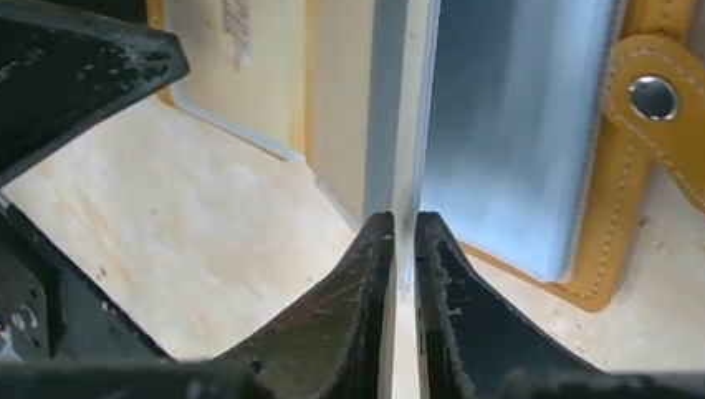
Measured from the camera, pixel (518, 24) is 0.137 m away.
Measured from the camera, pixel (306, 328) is 0.089 m away.
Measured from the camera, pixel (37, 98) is 0.185 m away.
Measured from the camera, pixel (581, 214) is 0.151 m away.
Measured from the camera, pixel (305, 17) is 0.177 m away.
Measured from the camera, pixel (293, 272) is 0.249 m away.
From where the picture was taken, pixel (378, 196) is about 0.159 m away.
